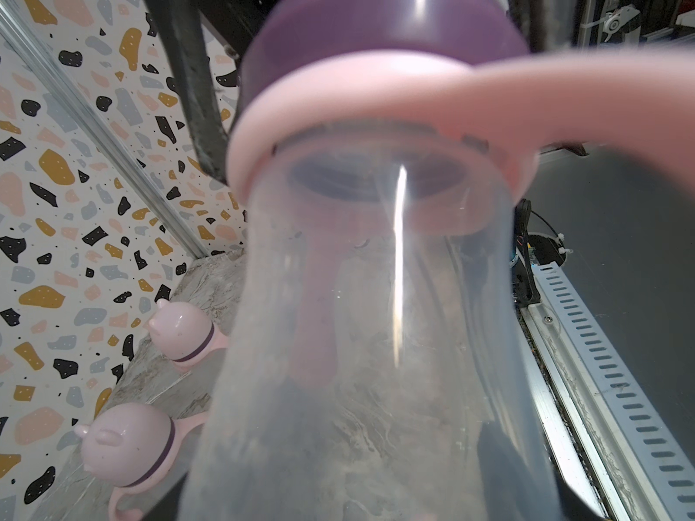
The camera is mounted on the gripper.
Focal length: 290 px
From the lens, the surface at (405, 64) is about 5.0 centimetres away.
The depth offset of the surface at (17, 104) relative to the surface at (182, 453) is 26.3 centimetres.
In this photo, of the surface at (594, 325) and the surface at (113, 166), the one closer to the camera is the surface at (594, 325).
The range from the camera to the surface at (45, 81) is 61.9 centimetres.
The surface at (223, 306) appears at a camera distance of 67.0 centimetres.
